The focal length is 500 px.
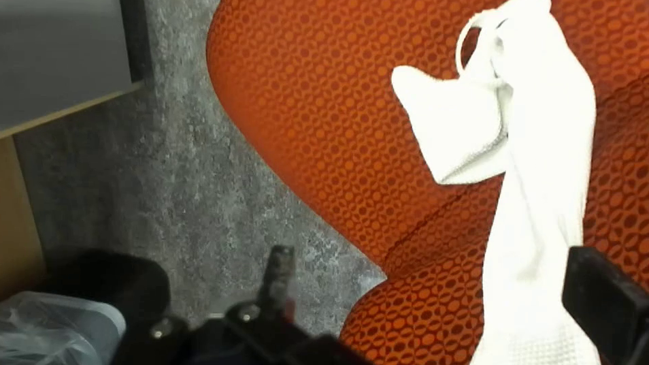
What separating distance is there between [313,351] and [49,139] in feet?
5.502

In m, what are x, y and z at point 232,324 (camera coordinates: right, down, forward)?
(-0.020, 0.032, 0.110)

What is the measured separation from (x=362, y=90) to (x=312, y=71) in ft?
0.242

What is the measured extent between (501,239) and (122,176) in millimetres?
1320

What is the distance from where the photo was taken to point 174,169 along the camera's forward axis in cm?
145.7

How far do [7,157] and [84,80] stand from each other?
63.6cm

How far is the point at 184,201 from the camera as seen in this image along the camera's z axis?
1491 millimetres

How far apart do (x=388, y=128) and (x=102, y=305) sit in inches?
41.42

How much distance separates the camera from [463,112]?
0.624 m

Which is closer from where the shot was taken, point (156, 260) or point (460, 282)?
point (460, 282)

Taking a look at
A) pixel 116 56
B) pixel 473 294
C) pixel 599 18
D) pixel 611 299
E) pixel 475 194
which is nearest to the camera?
pixel 611 299

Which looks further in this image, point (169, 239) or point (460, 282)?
point (169, 239)

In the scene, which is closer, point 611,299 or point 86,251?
point 611,299

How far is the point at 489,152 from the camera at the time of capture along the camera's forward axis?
2.095ft

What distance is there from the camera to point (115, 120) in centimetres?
144.7

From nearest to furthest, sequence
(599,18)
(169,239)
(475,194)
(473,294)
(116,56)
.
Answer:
1. (473,294)
2. (599,18)
3. (475,194)
4. (116,56)
5. (169,239)

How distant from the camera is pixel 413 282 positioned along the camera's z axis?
1.822 feet

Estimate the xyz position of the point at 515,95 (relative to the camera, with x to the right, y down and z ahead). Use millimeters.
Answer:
(205, -93, 537)

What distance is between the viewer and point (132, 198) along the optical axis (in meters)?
1.541

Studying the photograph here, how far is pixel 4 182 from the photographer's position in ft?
5.039

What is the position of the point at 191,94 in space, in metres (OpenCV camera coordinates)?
(-0.355, -0.233, 1.348)

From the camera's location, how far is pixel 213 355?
110 mm

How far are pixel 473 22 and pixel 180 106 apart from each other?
0.951 meters
